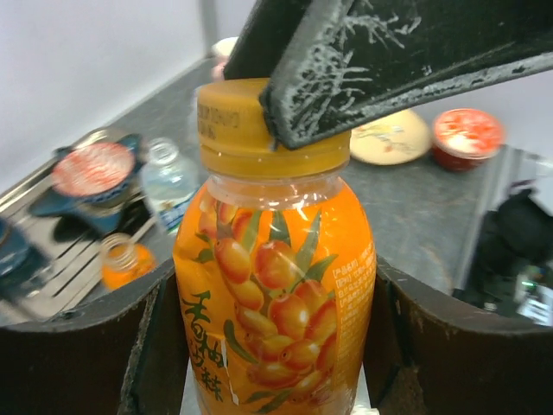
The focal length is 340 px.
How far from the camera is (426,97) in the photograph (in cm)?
7.4

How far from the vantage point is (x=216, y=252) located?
0.087 metres

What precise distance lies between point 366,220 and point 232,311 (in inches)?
1.94

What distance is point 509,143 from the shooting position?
27.14 inches

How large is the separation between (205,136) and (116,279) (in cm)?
36.9

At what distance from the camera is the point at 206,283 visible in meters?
0.089

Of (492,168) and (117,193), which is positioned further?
(492,168)

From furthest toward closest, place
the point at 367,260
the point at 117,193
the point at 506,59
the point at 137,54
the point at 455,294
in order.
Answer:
the point at 137,54 > the point at 117,193 > the point at 455,294 > the point at 367,260 > the point at 506,59

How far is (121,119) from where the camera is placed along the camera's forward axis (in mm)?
708

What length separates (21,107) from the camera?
0.567m

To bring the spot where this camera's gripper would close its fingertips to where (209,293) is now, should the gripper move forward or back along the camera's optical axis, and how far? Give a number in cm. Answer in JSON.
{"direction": "back", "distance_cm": 6.1}

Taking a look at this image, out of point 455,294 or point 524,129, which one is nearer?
point 455,294

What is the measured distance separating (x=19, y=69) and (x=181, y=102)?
0.957 ft

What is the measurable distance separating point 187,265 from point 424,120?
75.0cm

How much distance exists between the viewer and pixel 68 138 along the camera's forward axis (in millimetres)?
661

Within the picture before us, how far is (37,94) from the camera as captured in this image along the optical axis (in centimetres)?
58.1

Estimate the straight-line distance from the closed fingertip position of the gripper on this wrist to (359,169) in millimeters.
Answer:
520

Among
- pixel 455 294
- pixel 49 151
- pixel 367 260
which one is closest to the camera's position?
pixel 367 260

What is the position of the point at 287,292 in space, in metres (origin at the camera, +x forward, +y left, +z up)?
(0.081, -0.001, -0.020)

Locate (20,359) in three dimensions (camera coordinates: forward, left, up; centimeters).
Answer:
(3.2, 2.5, -1.4)

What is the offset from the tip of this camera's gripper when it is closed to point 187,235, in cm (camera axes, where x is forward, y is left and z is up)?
(-5.3, 2.5, 1.1)

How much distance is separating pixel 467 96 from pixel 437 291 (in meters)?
0.701

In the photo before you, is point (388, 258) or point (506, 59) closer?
point (506, 59)

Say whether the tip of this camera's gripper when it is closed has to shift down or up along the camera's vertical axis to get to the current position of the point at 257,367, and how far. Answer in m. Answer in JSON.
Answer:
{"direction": "down", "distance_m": 0.022}

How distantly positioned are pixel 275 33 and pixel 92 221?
50.0 cm

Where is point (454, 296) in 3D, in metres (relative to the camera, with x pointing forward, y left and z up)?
(0.477, -0.246, -0.125)

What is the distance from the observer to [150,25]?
72.1 centimetres
